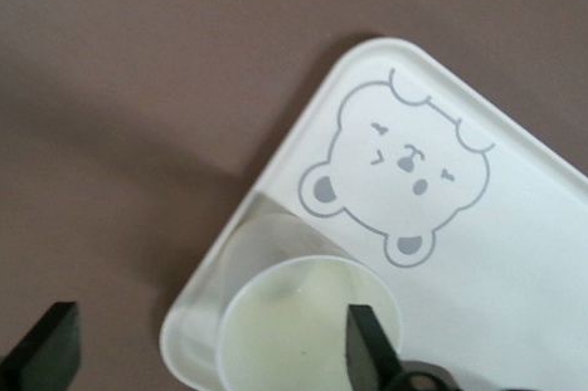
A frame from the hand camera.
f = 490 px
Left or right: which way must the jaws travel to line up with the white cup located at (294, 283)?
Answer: right
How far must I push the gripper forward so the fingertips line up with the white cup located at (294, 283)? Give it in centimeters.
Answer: 10.3
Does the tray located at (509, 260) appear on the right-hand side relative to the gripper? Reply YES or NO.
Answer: YES
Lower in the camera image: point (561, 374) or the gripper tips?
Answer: point (561, 374)
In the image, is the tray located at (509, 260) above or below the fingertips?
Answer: above
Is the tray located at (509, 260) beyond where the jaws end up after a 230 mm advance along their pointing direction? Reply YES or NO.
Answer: NO
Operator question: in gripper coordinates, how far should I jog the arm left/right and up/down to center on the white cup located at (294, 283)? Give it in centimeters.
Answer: right: 3.8, down: 2.0
